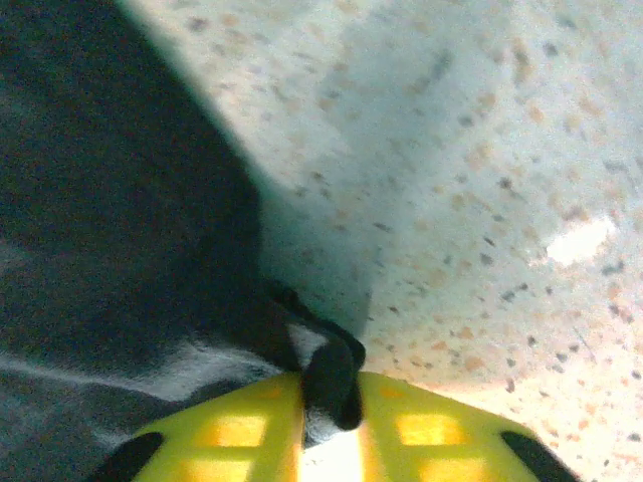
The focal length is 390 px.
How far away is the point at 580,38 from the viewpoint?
0.06 m

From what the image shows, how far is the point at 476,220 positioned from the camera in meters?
0.08

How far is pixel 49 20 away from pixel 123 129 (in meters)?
0.02

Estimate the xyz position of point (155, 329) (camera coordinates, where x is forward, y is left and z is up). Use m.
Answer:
(0.090, 0.039, -0.020)

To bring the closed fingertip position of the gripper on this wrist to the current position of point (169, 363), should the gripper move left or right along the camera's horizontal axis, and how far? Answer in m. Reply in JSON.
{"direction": "left", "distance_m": 0.037}

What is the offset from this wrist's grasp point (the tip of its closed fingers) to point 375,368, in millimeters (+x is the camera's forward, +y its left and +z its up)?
(2, -11, 5)

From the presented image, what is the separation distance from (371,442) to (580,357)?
5.1cm

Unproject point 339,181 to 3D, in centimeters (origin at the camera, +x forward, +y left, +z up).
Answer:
(7.8, -0.3, 1.3)

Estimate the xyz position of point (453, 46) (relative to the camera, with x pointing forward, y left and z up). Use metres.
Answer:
(0.065, -0.022, 0.033)

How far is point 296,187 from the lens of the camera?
81mm

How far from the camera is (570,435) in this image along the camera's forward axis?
92 millimetres

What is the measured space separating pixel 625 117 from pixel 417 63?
35 mm

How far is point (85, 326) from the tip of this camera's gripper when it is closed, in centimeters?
6.0

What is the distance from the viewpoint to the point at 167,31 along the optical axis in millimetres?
73

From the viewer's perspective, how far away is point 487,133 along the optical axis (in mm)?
69

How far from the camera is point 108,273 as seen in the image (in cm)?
8.9

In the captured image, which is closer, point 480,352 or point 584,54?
point 584,54

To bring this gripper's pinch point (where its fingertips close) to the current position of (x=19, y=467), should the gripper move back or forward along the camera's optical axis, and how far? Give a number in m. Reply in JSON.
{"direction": "forward", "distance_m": 0.039}

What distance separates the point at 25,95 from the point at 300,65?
0.06 m

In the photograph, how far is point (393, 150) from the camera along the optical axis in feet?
0.24

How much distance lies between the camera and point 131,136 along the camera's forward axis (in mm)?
78

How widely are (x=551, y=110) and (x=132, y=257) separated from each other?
3.44 inches

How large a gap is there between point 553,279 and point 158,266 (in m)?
0.08

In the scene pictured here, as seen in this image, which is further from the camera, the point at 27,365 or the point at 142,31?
the point at 27,365
